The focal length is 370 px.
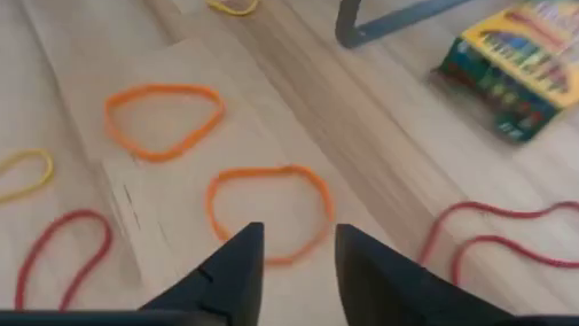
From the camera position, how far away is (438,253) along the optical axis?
18.1 cm

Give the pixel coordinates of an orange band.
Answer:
[268,212]

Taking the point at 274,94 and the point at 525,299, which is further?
the point at 274,94

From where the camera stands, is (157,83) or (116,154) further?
(157,83)

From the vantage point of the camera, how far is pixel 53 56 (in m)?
0.229

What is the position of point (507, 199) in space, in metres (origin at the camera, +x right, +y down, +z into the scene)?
(0.115, 0.019, 0.202)

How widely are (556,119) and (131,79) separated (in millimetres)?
263

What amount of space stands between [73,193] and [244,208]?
86 millimetres

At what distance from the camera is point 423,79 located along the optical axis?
0.245 m

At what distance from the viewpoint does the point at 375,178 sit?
201 mm

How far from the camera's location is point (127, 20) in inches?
9.96

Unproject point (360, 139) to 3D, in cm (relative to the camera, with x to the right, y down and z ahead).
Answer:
(4.0, -1.3, 21.5)

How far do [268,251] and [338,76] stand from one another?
125mm

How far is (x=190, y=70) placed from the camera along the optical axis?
0.761ft

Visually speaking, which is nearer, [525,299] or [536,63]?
[525,299]

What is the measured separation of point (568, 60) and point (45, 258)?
29.8 cm

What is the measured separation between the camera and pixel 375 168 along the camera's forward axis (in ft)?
0.671

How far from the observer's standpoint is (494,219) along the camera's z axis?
19.4 cm
